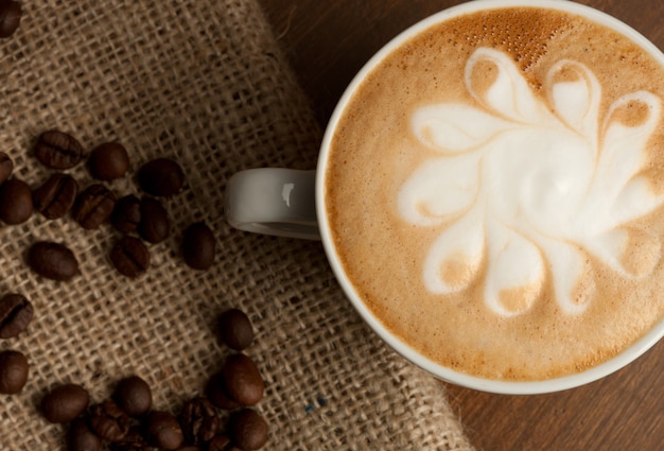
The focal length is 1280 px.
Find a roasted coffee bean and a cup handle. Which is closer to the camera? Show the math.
Roasted coffee bean: pixel (242, 379), depth: about 36.2 cm
Cup handle: pixel (273, 202), depth: about 32.0 cm
Compare the depths: 32.0 < 36.2
Closer: cup handle
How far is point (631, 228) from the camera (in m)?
0.31
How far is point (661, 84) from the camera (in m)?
0.31
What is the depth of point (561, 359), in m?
0.31
